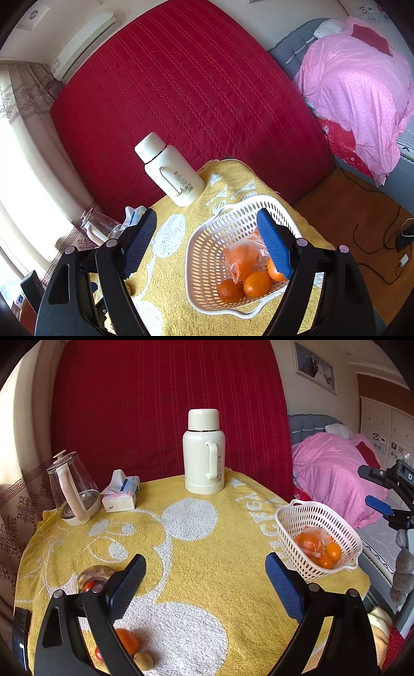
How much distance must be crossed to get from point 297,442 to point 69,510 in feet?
5.679

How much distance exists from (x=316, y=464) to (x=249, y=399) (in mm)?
713

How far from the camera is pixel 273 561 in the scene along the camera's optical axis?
0.099 m

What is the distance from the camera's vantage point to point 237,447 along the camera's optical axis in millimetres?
971

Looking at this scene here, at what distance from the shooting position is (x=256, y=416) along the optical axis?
3.069ft

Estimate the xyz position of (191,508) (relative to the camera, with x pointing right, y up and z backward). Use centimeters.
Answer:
(-3.5, 0.6, -40.0)

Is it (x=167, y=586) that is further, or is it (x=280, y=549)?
(x=280, y=549)

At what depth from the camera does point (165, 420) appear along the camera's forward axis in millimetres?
807

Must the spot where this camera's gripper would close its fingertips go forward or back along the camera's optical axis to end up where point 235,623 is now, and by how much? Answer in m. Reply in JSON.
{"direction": "forward", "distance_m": 0.044}

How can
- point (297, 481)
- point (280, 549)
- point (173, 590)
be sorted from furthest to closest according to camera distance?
point (297, 481) > point (280, 549) > point (173, 590)

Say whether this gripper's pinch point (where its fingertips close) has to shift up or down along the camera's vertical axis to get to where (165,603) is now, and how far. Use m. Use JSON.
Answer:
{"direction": "down", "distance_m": 0.104}

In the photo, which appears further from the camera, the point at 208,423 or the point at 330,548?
the point at 208,423

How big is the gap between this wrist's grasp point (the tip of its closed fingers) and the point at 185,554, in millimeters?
163

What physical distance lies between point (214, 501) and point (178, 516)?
10.8 centimetres

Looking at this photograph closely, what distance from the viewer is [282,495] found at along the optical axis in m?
1.176

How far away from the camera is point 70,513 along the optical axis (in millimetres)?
325

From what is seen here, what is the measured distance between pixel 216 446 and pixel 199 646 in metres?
0.397

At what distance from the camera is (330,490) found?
850mm

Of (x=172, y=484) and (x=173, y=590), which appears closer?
(x=173, y=590)

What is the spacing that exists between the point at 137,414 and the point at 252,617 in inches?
40.20

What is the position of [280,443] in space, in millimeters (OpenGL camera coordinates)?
(570, 509, -1037)

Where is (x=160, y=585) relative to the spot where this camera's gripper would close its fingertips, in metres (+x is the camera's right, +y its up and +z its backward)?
(-0.072, -0.086, -0.100)

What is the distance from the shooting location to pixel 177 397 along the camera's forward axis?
774 millimetres

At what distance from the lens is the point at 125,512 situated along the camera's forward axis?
1.294 ft

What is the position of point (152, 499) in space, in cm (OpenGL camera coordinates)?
(-15.6, 3.3, -44.6)

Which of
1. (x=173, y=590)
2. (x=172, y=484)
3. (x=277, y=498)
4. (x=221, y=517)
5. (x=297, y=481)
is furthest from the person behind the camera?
(x=297, y=481)

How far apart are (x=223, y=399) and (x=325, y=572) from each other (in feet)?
3.485
